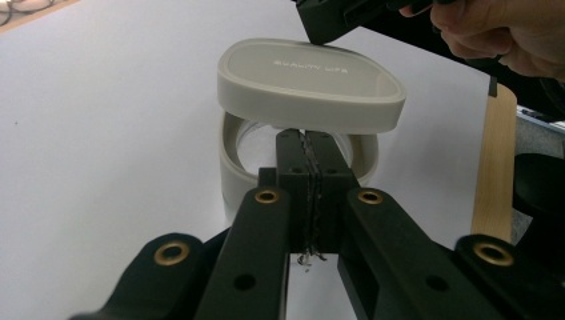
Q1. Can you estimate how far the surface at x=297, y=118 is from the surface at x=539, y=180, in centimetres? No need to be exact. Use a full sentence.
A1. The 3D distance between the surface at x=539, y=180 and the surface at x=297, y=118 comes to 37 centimetres.

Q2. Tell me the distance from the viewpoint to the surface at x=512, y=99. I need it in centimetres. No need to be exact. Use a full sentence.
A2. From where the picture was taken, the surface at x=512, y=99 is about 38 centimetres away.

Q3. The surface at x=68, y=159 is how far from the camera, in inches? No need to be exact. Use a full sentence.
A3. Looking through the camera, the surface at x=68, y=159 is about 9 inches away.

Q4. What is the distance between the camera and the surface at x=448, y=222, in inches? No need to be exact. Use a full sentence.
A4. Measured from the camera, the surface at x=448, y=222 is 9 inches away.

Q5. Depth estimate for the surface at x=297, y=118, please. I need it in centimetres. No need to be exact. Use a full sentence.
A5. The camera sees the surface at x=297, y=118 at a depth of 11 centimetres.

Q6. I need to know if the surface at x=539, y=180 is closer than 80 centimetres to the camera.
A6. Yes

